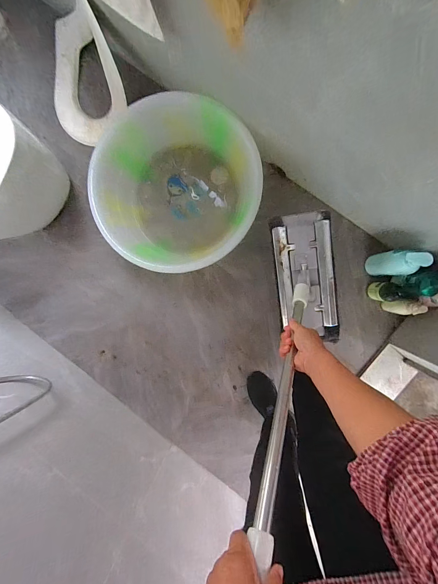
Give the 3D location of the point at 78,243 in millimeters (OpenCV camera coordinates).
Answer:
(-541, -186, 1070)

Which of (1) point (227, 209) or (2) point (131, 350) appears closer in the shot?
(1) point (227, 209)

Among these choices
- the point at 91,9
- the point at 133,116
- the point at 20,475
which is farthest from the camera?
the point at 133,116

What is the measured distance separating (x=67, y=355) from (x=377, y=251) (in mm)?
1194

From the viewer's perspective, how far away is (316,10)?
379mm

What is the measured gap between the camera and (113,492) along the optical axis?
734 mm

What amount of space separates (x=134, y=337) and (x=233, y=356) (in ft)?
1.266

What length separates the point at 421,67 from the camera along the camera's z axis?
0.364 metres

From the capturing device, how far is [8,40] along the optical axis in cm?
95.5

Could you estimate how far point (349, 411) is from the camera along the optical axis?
38.2cm

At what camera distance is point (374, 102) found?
0.461m

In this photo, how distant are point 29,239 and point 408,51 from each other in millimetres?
1198

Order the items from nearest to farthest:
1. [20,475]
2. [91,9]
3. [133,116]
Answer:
[20,475], [91,9], [133,116]

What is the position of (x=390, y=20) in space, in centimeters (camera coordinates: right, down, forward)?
(20.4, -32.2, 33.0)

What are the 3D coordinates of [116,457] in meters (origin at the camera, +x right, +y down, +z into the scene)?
(-0.310, 0.502, 0.841)

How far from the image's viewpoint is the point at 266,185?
3.085 ft

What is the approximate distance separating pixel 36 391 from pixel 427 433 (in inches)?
38.19

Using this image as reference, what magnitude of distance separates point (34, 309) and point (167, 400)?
2.051 ft

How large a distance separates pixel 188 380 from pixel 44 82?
3.830ft

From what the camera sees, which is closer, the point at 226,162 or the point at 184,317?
the point at 226,162

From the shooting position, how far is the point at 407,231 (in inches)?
29.77

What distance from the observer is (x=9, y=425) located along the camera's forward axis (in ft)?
2.285
